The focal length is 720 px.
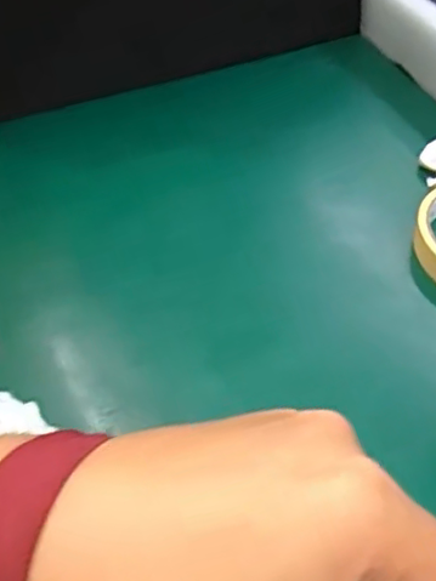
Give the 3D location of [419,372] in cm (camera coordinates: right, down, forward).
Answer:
(11.0, 4.3, 39.4)

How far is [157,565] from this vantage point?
0.170 metres

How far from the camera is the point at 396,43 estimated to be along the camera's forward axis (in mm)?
551

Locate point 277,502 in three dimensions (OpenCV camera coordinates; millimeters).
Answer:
(14, 48, 176)

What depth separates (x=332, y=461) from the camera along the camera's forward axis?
0.598 feet

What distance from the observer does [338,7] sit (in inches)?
23.58

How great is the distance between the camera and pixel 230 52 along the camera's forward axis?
25.05 inches

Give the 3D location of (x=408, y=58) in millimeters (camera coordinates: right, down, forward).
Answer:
(152, -184, 542)

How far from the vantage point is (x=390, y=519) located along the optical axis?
0.579 ft

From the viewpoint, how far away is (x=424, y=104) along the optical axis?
0.525 m

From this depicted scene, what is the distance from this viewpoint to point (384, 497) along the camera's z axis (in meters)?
0.177

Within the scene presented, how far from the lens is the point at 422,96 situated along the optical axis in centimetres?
53.0
